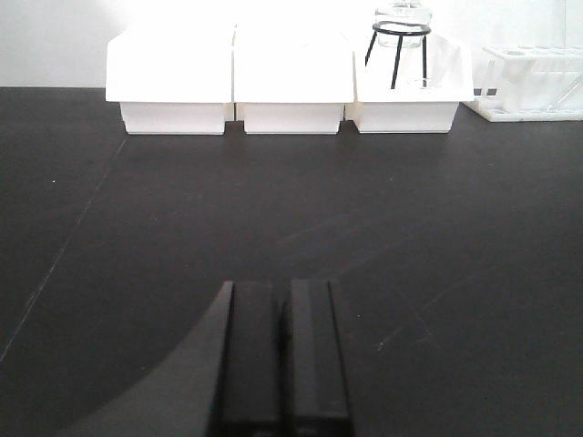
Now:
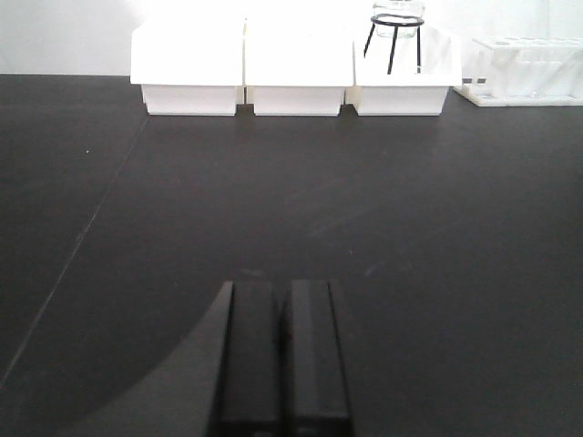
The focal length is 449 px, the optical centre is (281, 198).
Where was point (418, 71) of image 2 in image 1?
[424, 84]
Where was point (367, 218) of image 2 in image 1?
[375, 266]
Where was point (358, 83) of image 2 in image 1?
[359, 99]
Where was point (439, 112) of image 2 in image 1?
[448, 129]
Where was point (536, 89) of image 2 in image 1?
[552, 102]
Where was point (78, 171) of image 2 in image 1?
[41, 206]
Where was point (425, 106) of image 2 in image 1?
[433, 123]
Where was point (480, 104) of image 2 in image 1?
[492, 119]
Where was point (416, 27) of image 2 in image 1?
[422, 36]
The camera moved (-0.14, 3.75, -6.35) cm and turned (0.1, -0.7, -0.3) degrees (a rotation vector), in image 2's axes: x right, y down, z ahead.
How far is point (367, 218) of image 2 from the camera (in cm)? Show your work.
In image 1: (375, 266)
Lens distortion: small
Corrected for the turn = (375, 266) rotated by (-0.1, 0.7, 0.3) degrees = (380, 267)
Parallax in y = 267 − 218 = 49 px
Pixels from centre = 267 − 198 = 69 px
Depth = (focal length × move down − pixels from centre × move ahead) / parallax = (449 × 3.75 − 69 × (-6.35)) / 49 = (1683.75 − (-438.15)) / 49 = 2121.9 / 49 = 43.3 cm
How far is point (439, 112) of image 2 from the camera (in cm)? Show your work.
In image 1: (448, 129)
Lens distortion: small
Corrected for the turn = (448, 129) rotated by (-0.1, 0.7, 0.3) degrees = (455, 130)
Parallax in y = 130 − 112 = 18 px
Pixels from centre = 130 − 198 = -68 px
Depth = (focal length × move down − pixels from centre × move ahead) / parallax = (449 × 3.75 − (-68) × (-6.35)) / 18 = (1683.75 − 431.8) / 18 = 1251.95 / 18 = 69.6 cm
